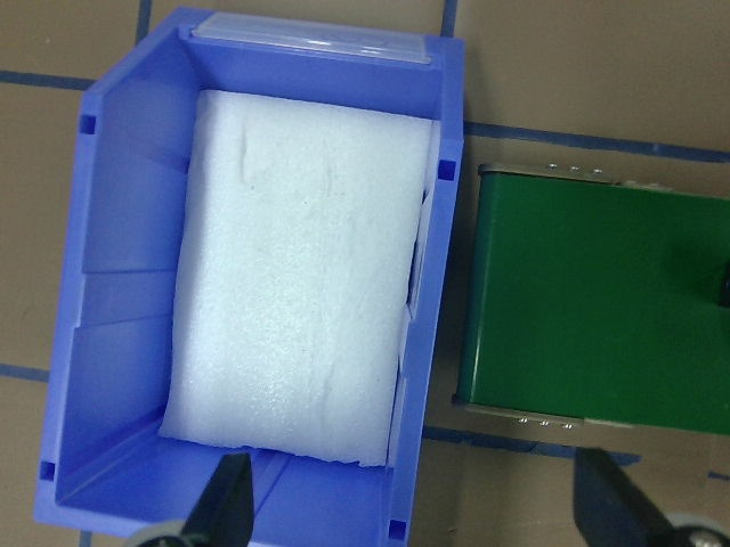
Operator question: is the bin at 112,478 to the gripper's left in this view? yes
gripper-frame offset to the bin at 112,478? 170 millimetres to the left; 85 millimetres down; 153 millimetres forward
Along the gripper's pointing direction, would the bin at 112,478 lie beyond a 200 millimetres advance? no
